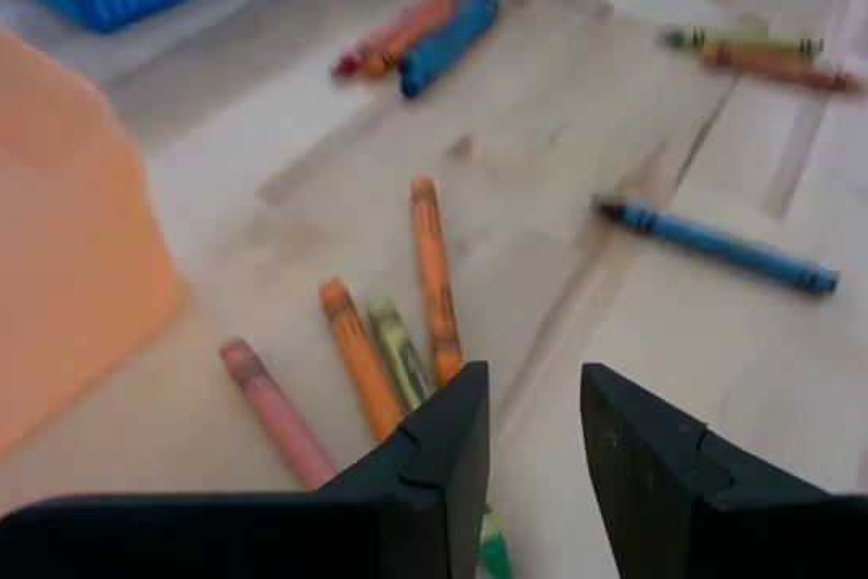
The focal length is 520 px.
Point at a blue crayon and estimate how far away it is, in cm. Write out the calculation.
Pixel: (798, 272)
Edge pixels: (593, 198), (836, 287)
Size in pixels = √((836 - 593)² + (287 - 198)²) = 259 px
Actual size ≈ 9.2 cm
Depth = focal length × actual size / size in pixels = 520 × 9.2 / 259 = 18.5 cm
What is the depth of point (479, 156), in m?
0.212
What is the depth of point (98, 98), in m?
0.114
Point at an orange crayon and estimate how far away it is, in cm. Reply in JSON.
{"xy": [447, 359], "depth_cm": 15.3}
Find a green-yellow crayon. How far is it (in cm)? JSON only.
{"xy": [391, 332], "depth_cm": 15.6}
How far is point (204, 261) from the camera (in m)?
0.171
